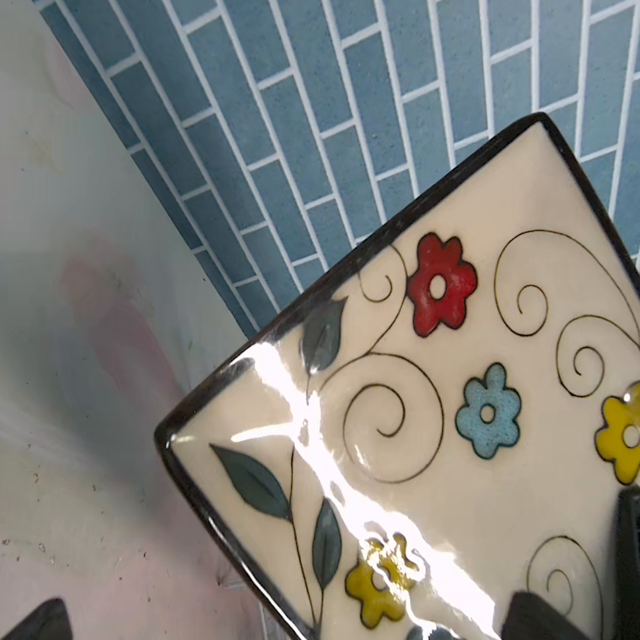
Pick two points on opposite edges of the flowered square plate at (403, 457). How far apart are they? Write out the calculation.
Physical span ≈ 18.6 cm
Edges: (333, 268), (611, 617)
Span in the image = sqrt((611 - 333)^2 + (617 - 268)^2) = 446 px
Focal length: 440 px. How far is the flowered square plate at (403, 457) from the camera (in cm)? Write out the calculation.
Depth = focal length * physical span / span in the image = 440 * 18.6 / 446 = 18.3 cm
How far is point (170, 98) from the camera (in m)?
0.42
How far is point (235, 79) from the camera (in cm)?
41.3
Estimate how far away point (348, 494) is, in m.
0.17
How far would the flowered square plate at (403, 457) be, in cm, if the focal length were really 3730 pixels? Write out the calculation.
Depth = focal length * physical span / span in the image = 3730 * 18.6 / 446 = 155.6 cm
